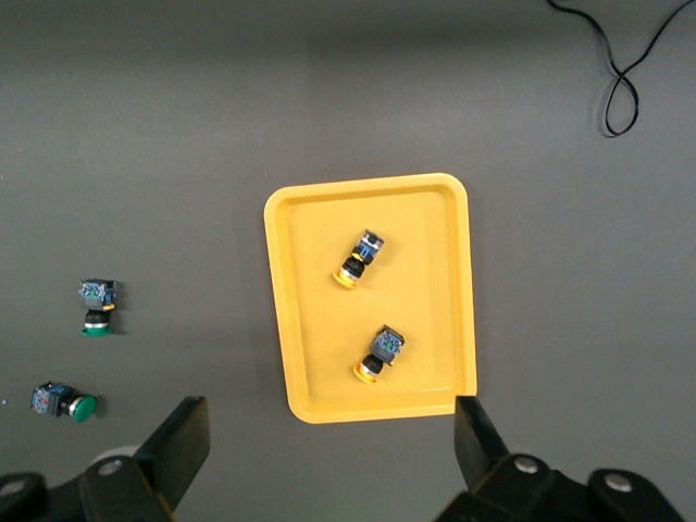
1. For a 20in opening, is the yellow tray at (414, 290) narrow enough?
Yes.
